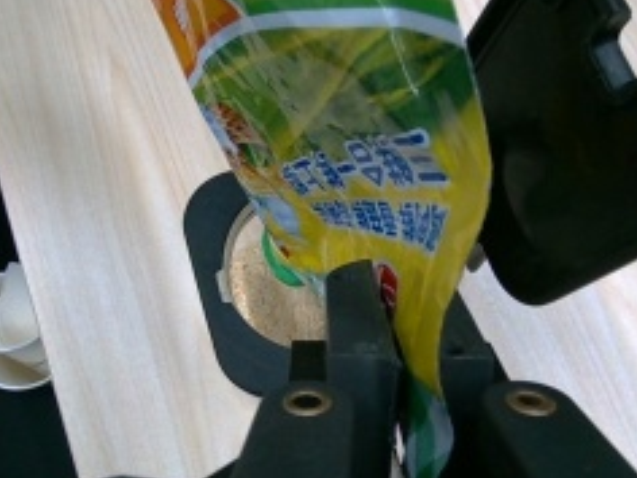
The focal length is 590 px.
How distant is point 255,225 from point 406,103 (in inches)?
4.62

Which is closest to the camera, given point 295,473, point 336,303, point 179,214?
point 295,473

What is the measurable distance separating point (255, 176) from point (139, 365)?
0.162 m

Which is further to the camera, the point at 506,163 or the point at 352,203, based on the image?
the point at 506,163

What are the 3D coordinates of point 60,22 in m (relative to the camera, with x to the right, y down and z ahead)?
(-0.132, -0.111, 0.310)

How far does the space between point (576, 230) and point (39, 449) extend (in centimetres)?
34.5

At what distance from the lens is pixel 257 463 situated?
0.061 meters

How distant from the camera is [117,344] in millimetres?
255

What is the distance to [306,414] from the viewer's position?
7.0 cm

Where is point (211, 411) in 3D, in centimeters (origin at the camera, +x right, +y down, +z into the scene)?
(-4.5, 7.3, 24.6)

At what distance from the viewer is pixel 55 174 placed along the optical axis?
282mm

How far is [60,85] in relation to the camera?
0.298m

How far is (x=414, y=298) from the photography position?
87mm

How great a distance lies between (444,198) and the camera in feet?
0.252

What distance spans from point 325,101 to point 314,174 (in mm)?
16

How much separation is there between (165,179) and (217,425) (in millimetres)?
117

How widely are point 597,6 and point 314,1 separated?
2.93 inches

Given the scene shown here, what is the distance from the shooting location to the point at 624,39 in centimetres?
31.1

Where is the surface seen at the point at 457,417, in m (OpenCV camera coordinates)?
(0.019, 0.025, 0.079)

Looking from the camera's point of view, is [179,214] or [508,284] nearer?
[508,284]

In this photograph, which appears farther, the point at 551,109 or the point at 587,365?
the point at 587,365

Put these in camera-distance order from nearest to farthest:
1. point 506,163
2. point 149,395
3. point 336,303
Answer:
1. point 336,303
2. point 506,163
3. point 149,395

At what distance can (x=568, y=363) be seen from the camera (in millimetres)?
254
